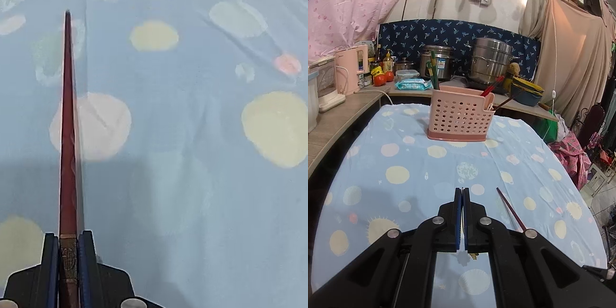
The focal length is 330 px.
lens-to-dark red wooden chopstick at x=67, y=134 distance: 165 millimeters
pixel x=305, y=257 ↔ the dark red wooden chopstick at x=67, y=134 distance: 132 millimeters
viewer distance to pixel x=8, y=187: 157 millimeters
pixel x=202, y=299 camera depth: 126 millimeters
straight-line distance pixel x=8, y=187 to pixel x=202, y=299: 110 millimeters
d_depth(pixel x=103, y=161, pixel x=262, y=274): 35 millimeters
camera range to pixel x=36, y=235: 142 millimeters
